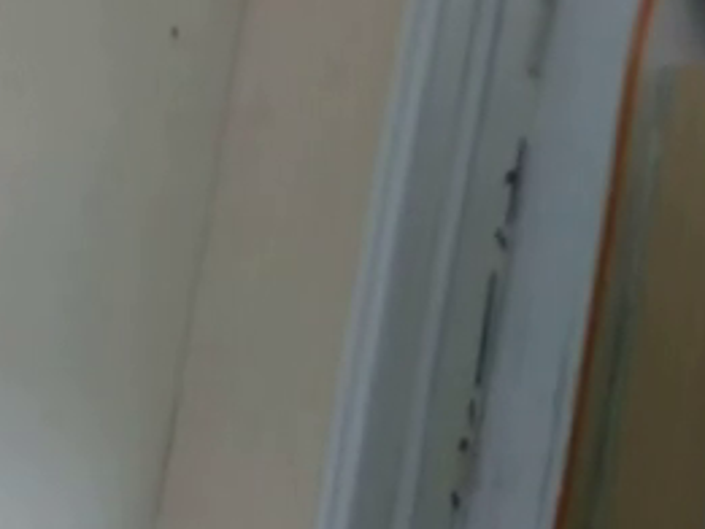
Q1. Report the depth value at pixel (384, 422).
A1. 23.2 cm

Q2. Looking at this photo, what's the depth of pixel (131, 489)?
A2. 25.2 cm

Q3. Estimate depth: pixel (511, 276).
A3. 25.2 cm

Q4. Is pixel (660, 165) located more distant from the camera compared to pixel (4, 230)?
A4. Yes

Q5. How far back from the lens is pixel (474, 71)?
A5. 24.7 cm

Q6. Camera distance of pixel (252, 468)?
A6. 24.6 cm

